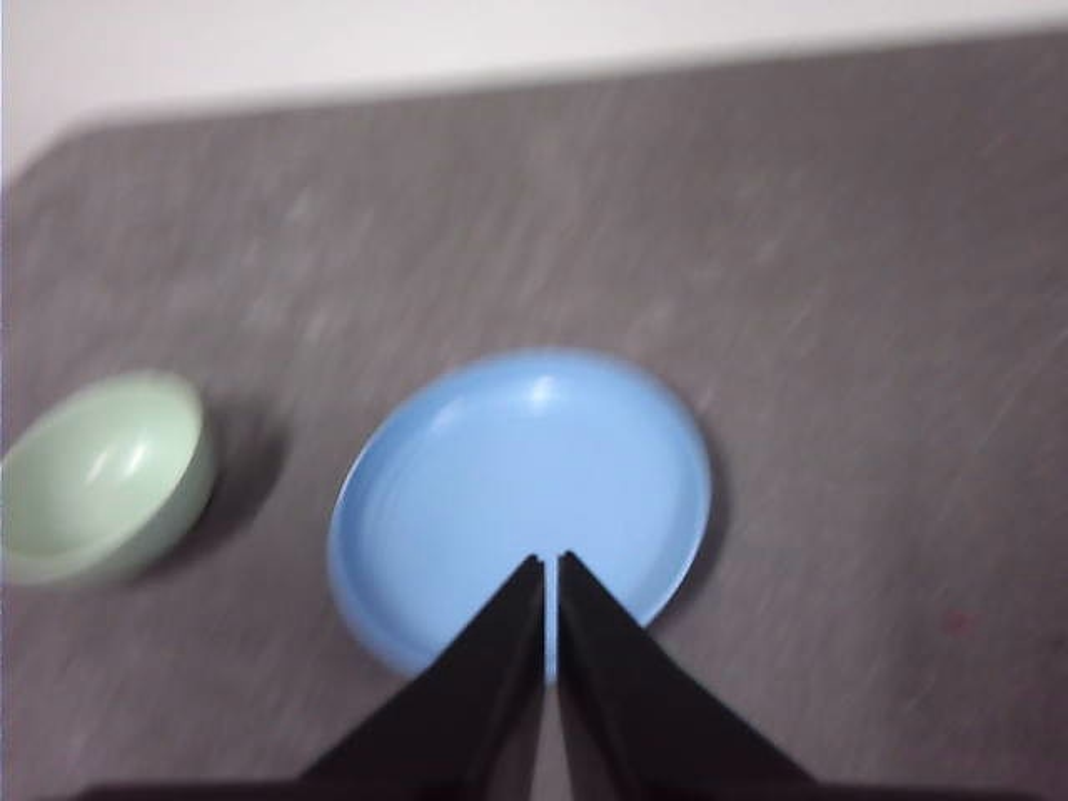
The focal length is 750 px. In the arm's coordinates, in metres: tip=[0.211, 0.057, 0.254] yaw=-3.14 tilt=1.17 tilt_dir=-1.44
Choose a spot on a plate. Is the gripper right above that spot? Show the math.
Plate: pixel (519, 494)
Where the gripper would land: below the picture
Gap right in the picture: about -0.079 m
Gap up in the picture: about 0.194 m
Picture right, in the arm's axes = (cos(yaw), sin(yaw)) = (cos(-3.14), sin(-3.14)) = (-1.000, -0.002)
Picture up, in the arm's axes = (-sin(yaw), cos(yaw)) = (0.002, -1.000)
Move = gap right * picture right + gap up * picture up = -0.079 * (-1.000, -0.002) + 0.194 * (0.002, -1.000) = (0.079, -0.194) m
Target = tip + move = (0.211, 0.057) + (0.079, -0.194) = (0.290, -0.137) m
Distance to move = sqrt(0.079^2 + (-0.194)^2) = 0.209 m
Lined up (within 0.02 m)? 0.209 >= 0.02, so no
